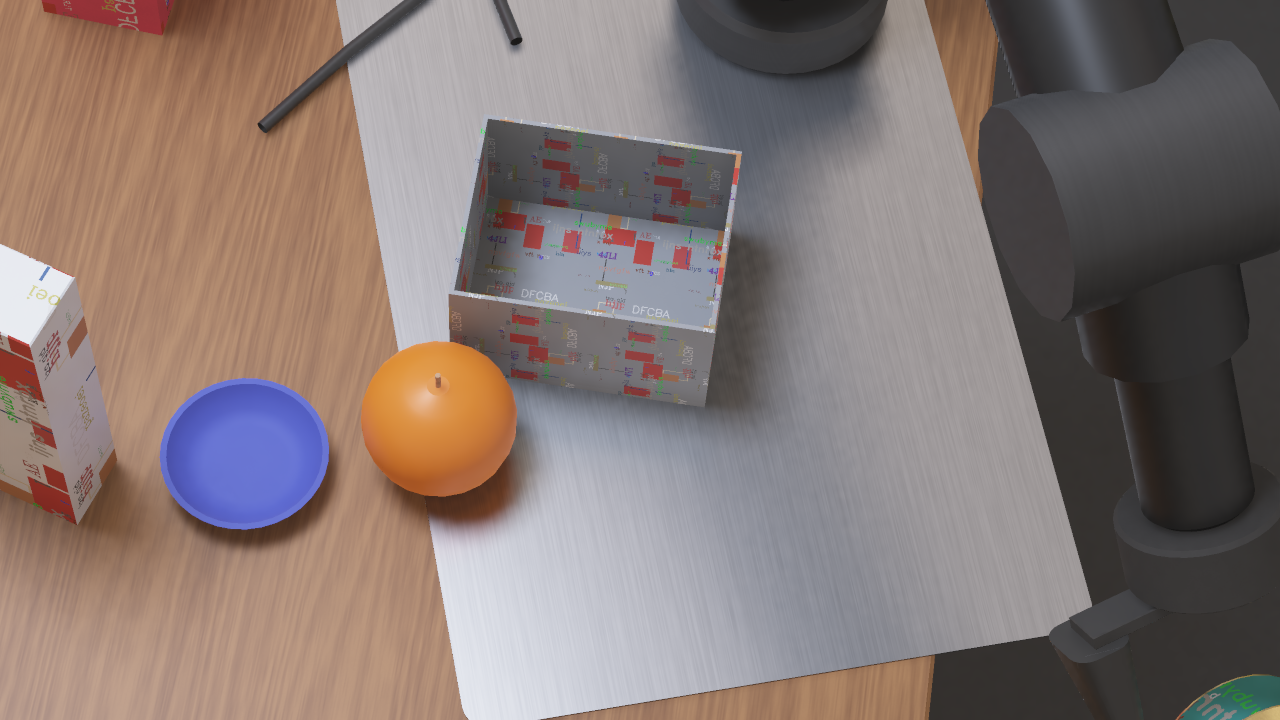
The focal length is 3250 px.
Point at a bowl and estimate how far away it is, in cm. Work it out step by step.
Position in the image: (244, 453)
Endpoints: (160, 453), (328, 453)
Apparent size = 328 - 160 = 168 px
Real size ≈ 7.8 cm
Depth = focal length * real size / apparent size = 3250 * 7.8 / 168 = 150.9 cm
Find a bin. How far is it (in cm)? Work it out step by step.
Position in the image: (594, 255)
Endpoints: (571, 387), (609, 132)
Apparent size = sqrt((609 - 571)^2 + (387 - 132)^2) = 258 px
Real size ≈ 12.2 cm
Depth = focal length * real size / apparent size = 3250 * 12.2 / 258 = 153.7 cm
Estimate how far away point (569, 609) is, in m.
1.498
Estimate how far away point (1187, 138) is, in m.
1.178
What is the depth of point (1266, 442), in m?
2.277
